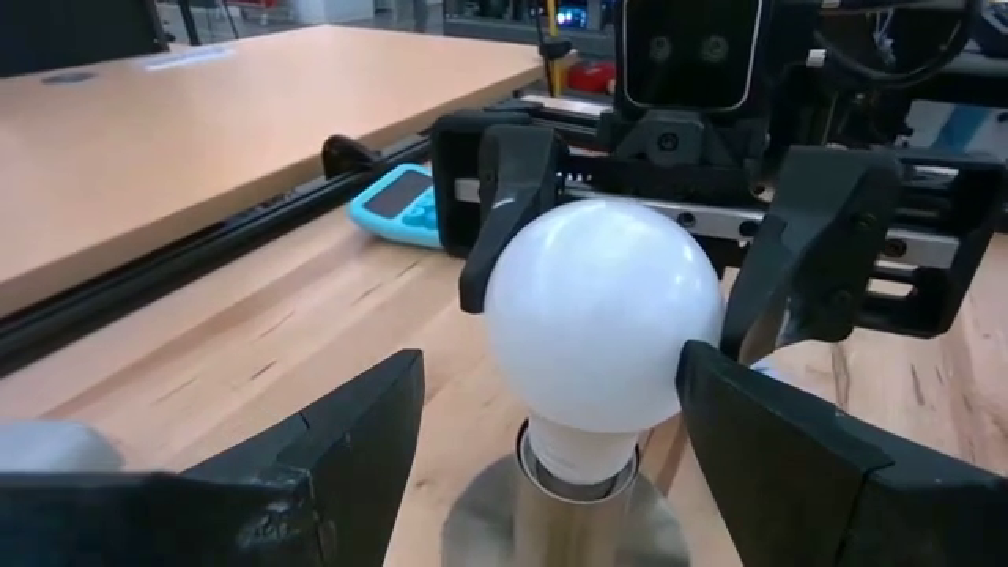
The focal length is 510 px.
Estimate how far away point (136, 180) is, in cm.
49.7
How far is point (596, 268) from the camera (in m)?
0.12
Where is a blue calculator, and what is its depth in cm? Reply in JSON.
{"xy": [394, 213], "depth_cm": 41.7}
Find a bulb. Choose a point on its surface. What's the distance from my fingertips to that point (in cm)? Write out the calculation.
Where the fingertips would meet: at (555, 377), depth ≈ 11.0 cm
Bulb: at (604, 290), depth ≈ 11.3 cm
Forward = object depth - fingertip depth = 11.3 - 11.0 = 0.3 cm
Right of the fingertips ≈ 1.1 cm
Down from the fingertips ≈ -1.9 cm
Distance = √(forward² + right² + down²) = √(0.3² + 1.1² + (-1.9)²) = 2.2 cm
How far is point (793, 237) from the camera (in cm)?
13.3
